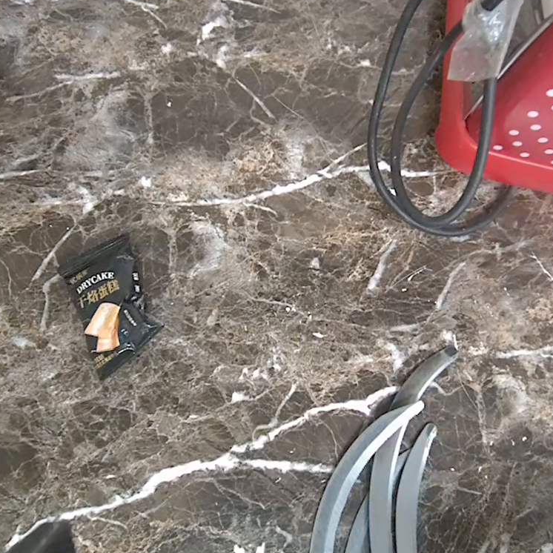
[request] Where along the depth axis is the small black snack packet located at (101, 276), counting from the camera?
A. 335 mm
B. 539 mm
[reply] A. 335 mm
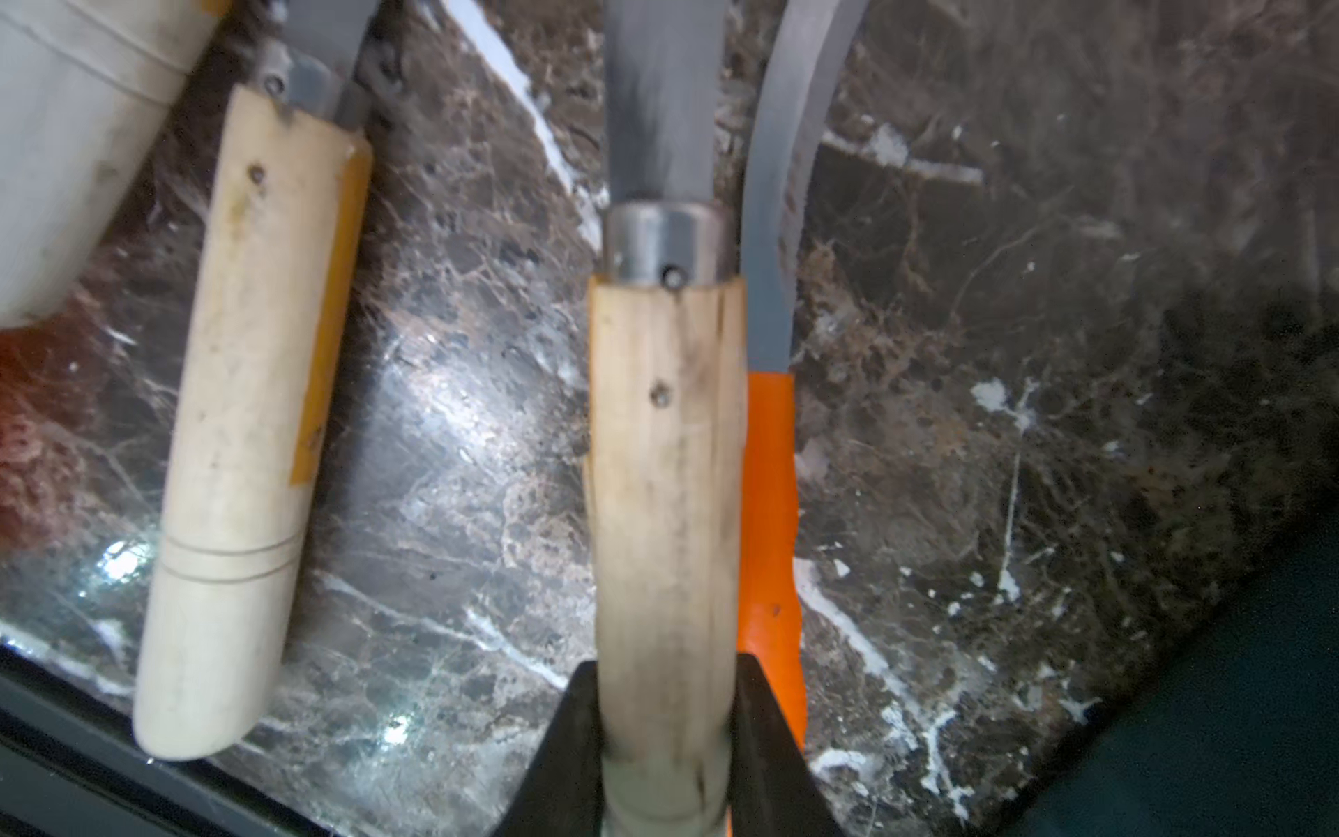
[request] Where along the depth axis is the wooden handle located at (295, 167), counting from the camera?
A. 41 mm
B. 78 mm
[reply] B. 78 mm
